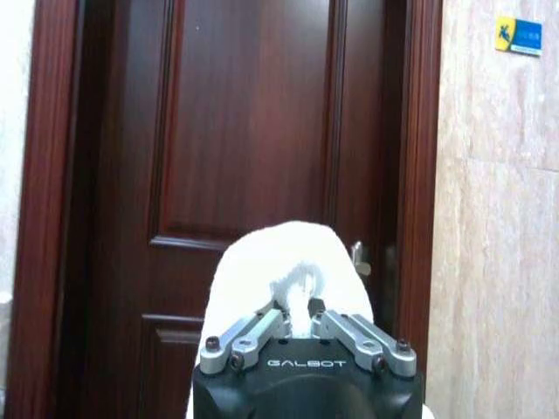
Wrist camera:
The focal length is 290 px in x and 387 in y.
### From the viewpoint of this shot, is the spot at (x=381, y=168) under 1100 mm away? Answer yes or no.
Yes.

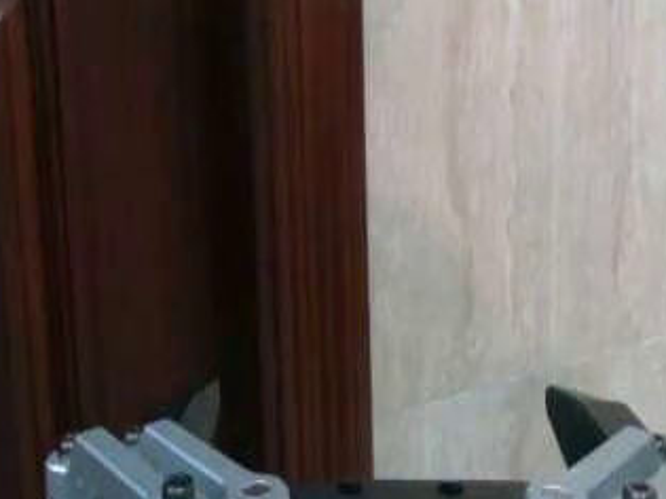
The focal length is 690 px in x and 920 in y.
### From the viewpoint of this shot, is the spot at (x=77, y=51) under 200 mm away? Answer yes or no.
No.

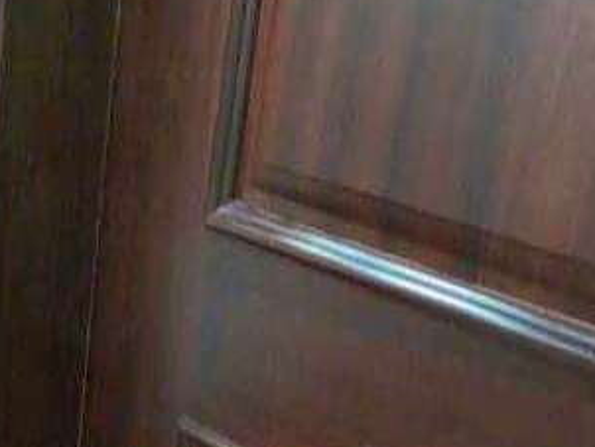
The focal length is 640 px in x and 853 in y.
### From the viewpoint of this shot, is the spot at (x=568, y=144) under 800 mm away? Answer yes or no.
Yes.

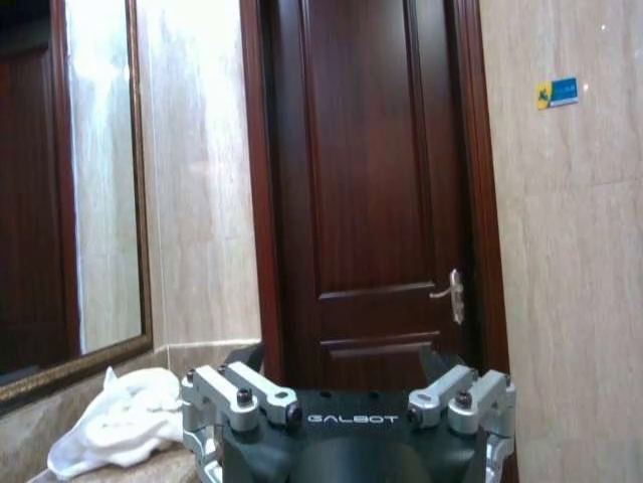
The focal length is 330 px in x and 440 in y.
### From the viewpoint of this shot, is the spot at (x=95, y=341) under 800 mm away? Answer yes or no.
No.

